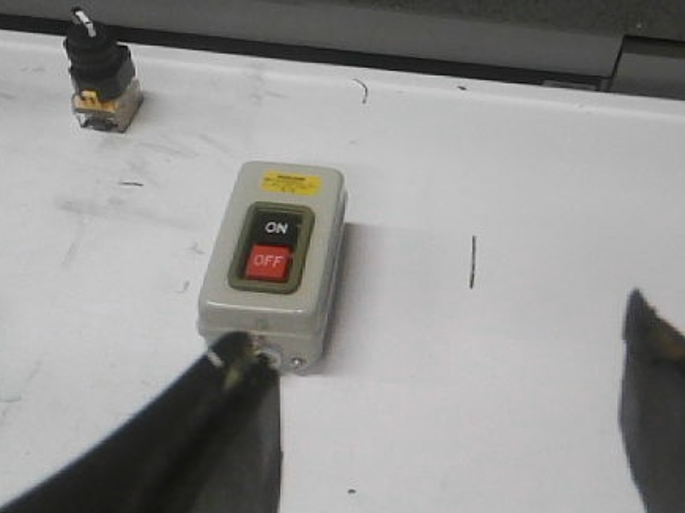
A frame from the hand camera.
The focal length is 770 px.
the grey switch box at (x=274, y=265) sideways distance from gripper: 0.077 m left
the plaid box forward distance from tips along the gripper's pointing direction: plaid box not visible
